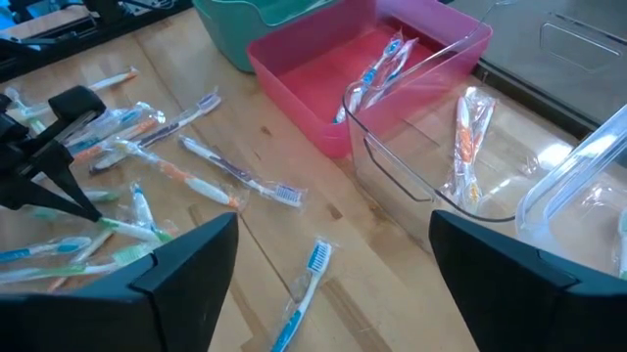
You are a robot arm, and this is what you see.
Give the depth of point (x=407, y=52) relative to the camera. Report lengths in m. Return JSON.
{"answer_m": 0.441}
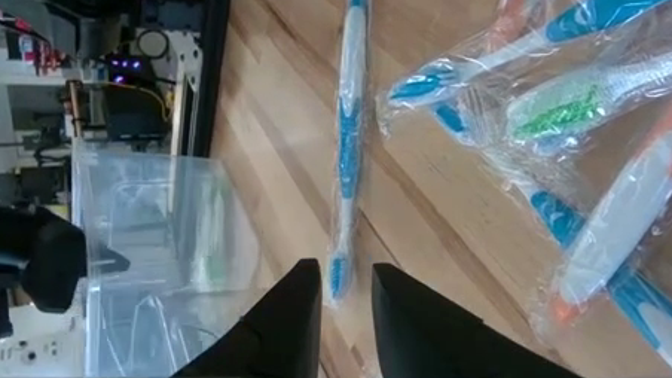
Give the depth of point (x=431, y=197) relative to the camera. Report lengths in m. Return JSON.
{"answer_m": 0.234}
